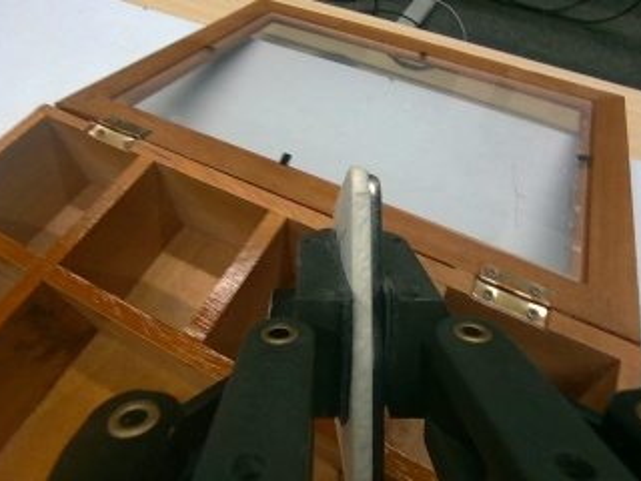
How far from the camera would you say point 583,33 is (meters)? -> Close to 1.524 m.
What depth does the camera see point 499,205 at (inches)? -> About 9.1 in.
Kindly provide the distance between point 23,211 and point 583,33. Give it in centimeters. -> ~183.4 cm
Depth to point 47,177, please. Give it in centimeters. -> Somewhere near 20.9 cm.
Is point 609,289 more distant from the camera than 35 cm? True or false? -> False
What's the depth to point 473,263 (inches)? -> The camera is 6.3 in from point 473,263.
